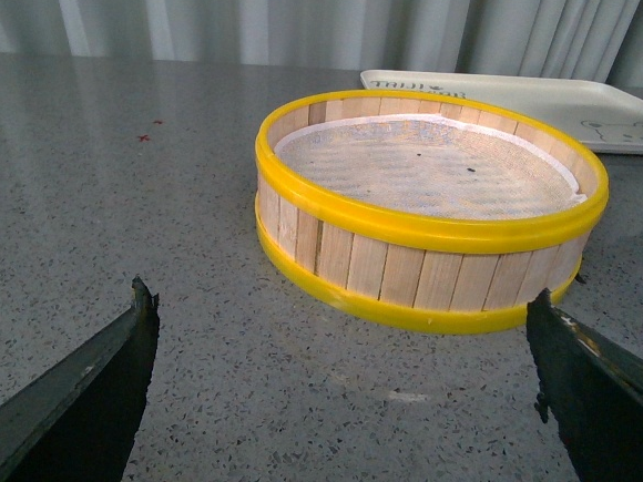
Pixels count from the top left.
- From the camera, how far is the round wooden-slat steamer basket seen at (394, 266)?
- around 21.6 cm
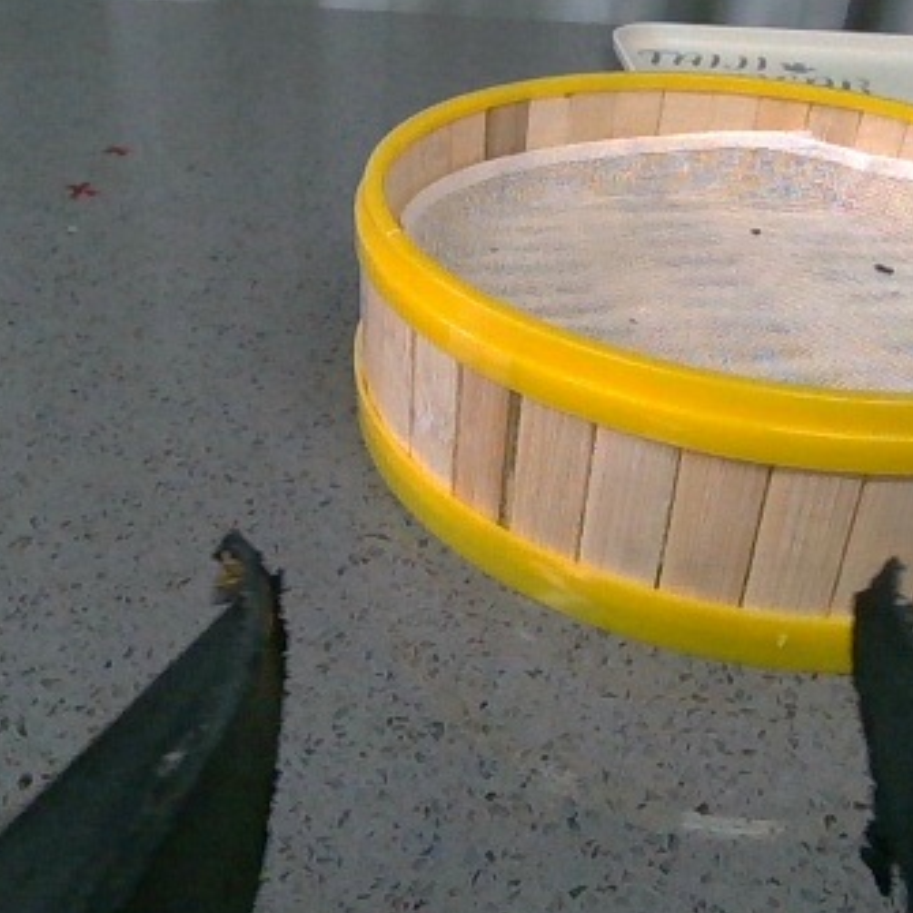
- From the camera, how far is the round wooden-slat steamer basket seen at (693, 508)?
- around 21.7 cm
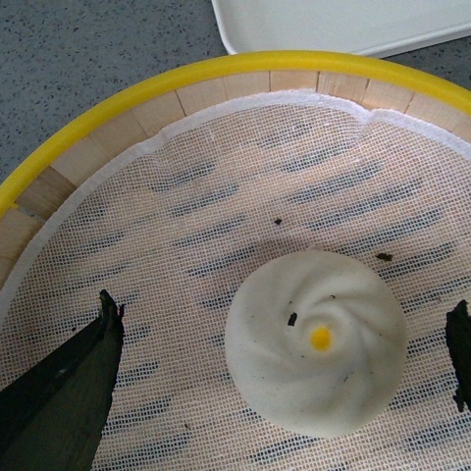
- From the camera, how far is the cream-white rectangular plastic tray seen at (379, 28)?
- around 20.8 cm
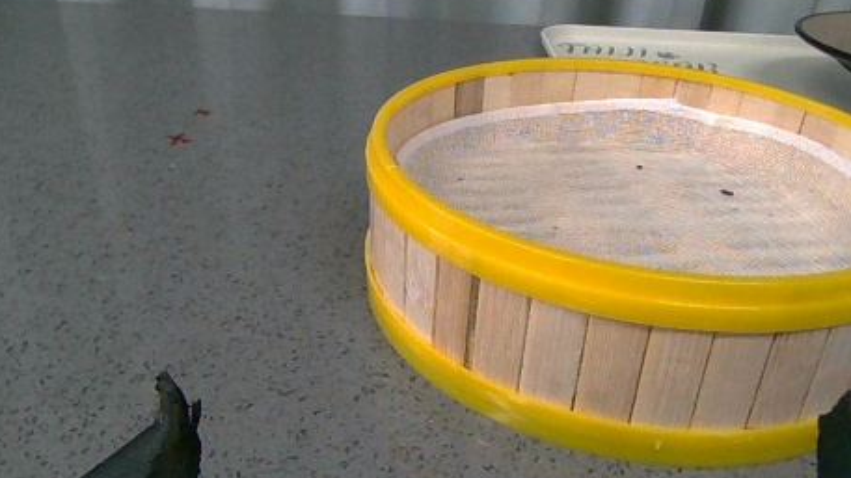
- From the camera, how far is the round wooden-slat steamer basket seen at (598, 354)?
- around 21.6 cm
